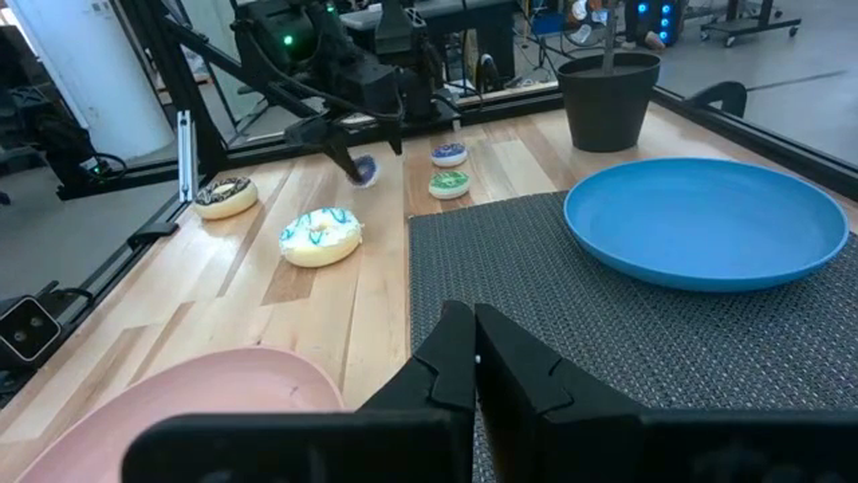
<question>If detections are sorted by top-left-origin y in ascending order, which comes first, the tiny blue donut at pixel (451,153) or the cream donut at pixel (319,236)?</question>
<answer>the tiny blue donut</answer>
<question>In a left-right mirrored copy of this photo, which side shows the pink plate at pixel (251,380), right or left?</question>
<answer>right</answer>
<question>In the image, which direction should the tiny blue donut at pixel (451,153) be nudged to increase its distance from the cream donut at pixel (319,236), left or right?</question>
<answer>right</answer>
